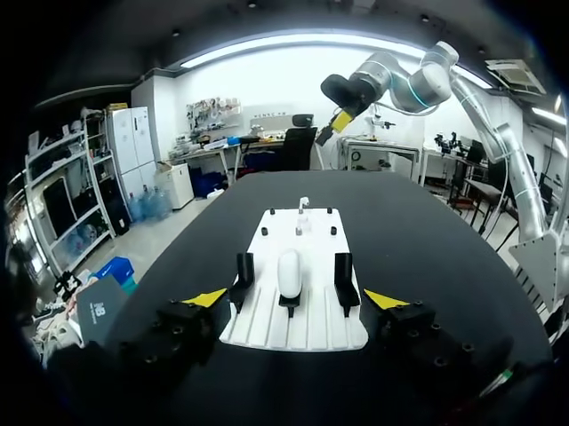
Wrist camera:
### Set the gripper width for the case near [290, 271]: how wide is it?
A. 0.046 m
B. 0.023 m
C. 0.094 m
B.

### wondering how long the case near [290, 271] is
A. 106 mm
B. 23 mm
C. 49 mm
C.

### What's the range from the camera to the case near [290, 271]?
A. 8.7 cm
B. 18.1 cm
B.

